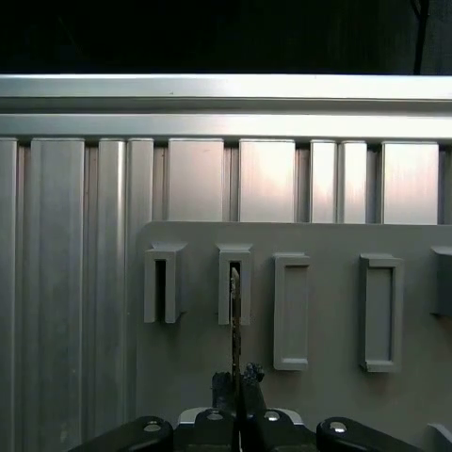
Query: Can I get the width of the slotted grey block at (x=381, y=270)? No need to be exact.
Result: Approx. 20 mm.
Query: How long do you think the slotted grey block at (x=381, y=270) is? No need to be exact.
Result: Approx. 59 mm.
